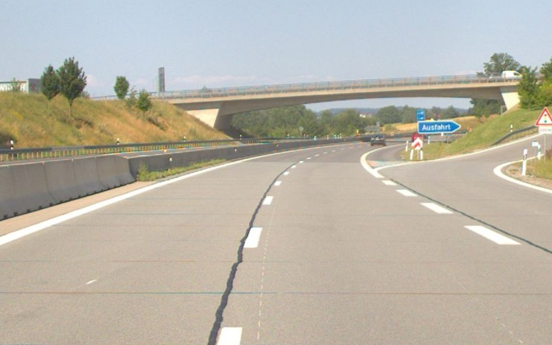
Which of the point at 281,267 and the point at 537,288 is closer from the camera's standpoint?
the point at 537,288

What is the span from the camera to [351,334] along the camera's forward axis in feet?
51.2

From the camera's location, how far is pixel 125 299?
18985 mm

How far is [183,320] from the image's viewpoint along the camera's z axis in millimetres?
16761

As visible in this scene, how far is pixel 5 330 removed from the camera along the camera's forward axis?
15922 millimetres

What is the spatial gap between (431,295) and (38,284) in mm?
4064

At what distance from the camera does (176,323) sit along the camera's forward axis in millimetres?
16518

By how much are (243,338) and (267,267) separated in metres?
8.05

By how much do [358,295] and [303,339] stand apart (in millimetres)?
3989

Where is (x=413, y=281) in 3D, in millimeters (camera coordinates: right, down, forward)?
(1421, 1118, 21199)

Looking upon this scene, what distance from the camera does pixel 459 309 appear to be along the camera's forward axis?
59.1 ft

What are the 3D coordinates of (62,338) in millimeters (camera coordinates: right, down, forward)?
(-1590, 1227, 15382)

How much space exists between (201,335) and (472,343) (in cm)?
204

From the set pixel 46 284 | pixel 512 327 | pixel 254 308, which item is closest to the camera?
pixel 512 327

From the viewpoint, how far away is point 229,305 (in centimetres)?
1821

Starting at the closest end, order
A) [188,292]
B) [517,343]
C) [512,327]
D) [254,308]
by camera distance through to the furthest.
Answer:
[517,343] → [512,327] → [254,308] → [188,292]

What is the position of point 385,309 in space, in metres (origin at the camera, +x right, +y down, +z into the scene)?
(0.96, 1.18, 17.91)

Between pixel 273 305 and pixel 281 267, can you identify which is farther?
pixel 281 267

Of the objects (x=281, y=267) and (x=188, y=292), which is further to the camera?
(x=281, y=267)

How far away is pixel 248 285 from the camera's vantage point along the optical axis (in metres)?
20.7

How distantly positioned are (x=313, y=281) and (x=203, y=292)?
1.76 m

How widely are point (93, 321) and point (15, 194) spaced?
22.9 metres

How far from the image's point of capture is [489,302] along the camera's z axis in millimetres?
18788
